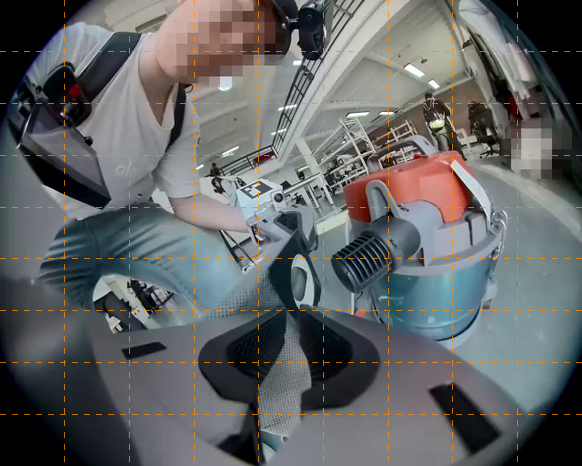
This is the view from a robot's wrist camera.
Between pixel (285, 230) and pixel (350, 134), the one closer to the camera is pixel (285, 230).
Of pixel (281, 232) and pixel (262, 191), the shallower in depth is pixel (281, 232).
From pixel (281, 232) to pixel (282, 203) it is 3 inches.
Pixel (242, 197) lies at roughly 10 inches from the camera.
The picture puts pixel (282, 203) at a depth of 10 inches.
